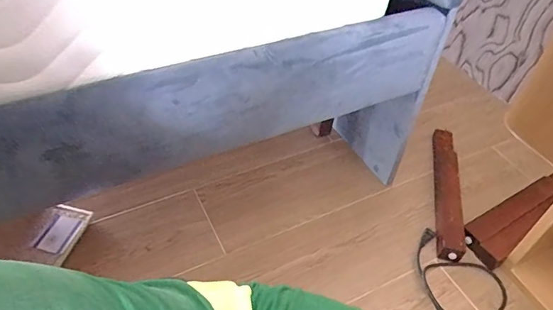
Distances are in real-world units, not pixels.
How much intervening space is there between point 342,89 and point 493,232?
20.84 inches

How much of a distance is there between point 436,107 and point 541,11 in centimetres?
37.8

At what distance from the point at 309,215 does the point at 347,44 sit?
0.45m

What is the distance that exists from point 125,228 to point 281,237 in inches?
13.66

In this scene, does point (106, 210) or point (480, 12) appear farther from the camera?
point (480, 12)

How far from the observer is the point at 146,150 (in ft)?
1.88

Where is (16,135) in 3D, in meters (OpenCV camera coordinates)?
(-0.305, -0.023, 0.494)

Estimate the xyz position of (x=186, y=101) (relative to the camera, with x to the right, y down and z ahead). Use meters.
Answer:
(-0.119, -0.070, 0.557)

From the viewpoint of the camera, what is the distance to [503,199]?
1.03 metres

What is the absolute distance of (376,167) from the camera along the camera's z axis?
107.1 cm

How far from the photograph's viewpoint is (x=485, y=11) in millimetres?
1357

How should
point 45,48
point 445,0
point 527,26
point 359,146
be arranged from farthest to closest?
point 527,26, point 359,146, point 445,0, point 45,48

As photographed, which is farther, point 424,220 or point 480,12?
point 480,12

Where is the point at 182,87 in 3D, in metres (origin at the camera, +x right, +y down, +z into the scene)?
(-0.123, -0.088, 0.548)

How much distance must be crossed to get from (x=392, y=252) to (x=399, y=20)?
1.625 feet

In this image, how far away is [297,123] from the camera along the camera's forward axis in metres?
0.70

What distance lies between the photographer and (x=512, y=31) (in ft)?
4.21

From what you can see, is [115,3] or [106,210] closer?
[115,3]

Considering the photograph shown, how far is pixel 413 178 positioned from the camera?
1079 millimetres

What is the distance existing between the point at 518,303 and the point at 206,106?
0.74m

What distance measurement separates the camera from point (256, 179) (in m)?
1.04

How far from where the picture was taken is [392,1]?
733 mm

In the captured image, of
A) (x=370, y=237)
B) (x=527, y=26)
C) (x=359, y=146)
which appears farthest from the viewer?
(x=527, y=26)
